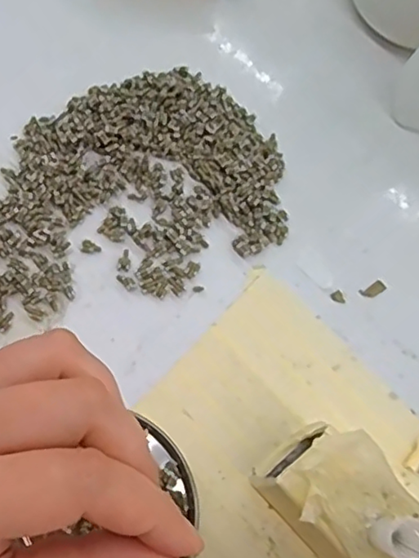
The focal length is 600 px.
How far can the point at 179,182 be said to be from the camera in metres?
0.28

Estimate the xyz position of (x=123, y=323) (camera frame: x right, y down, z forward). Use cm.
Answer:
(-3.7, 1.9, 25.1)

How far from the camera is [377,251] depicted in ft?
0.94

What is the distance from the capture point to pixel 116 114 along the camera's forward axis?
0.28 meters

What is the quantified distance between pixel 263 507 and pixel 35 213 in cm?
15.5

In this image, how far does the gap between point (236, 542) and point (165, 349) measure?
82 millimetres

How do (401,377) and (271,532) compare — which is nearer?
(271,532)

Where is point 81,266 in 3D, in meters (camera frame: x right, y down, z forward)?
(-0.056, -0.005, 0.257)

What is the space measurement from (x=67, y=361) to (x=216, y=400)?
0.10 metres

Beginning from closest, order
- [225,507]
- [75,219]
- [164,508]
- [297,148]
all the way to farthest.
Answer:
[164,508]
[225,507]
[75,219]
[297,148]

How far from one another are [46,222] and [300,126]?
0.13m

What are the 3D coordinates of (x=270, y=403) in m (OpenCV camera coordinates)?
(0.025, 0.052, 0.251)

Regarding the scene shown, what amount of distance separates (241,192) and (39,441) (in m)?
0.16

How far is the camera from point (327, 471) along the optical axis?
0.21 metres

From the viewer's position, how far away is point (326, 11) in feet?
1.08

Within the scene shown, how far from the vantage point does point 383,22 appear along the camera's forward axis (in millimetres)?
320

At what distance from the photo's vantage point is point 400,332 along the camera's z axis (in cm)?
27.4

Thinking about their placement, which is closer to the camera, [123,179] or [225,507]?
[225,507]

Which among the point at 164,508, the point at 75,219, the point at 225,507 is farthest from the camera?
the point at 75,219

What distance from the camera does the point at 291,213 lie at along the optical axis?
28.4 cm

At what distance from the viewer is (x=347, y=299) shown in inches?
10.80

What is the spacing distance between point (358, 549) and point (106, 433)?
10.5cm

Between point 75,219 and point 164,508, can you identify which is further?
point 75,219
